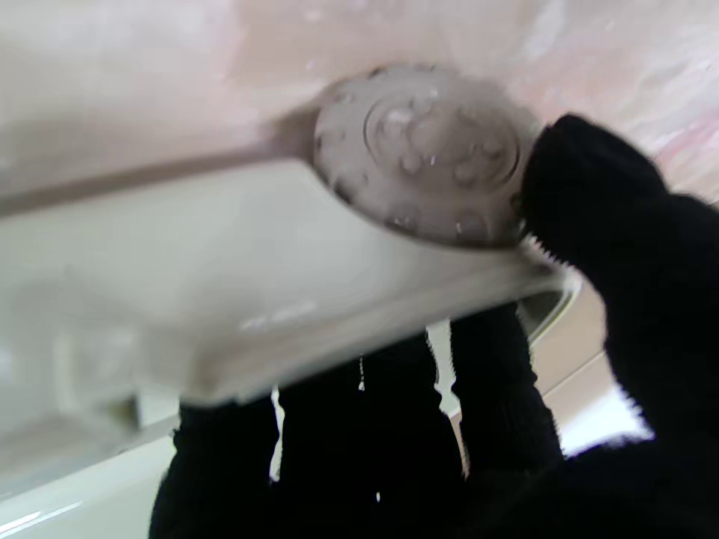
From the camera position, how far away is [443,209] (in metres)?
0.097

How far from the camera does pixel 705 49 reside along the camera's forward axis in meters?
0.157

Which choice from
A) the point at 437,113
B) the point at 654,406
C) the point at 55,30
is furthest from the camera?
the point at 437,113

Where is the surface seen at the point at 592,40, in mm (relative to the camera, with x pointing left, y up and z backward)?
(-76, 75, -127)

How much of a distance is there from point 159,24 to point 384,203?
0.183 ft

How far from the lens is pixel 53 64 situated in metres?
0.080

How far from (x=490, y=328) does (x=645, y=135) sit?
168 millimetres

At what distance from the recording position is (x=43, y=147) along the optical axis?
92mm

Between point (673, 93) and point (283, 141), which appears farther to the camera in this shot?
point (673, 93)

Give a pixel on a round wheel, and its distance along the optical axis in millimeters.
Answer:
(425, 153), 102 millimeters

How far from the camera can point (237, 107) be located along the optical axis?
3.95 inches

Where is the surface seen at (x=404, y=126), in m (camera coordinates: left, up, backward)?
(-0.012, 0.037, -0.104)

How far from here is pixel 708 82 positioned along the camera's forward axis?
179mm

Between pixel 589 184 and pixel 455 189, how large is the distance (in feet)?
0.120

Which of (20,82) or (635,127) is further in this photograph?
(635,127)

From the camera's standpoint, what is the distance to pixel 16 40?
2.95 inches

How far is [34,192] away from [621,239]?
0.397ft

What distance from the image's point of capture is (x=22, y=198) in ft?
0.327
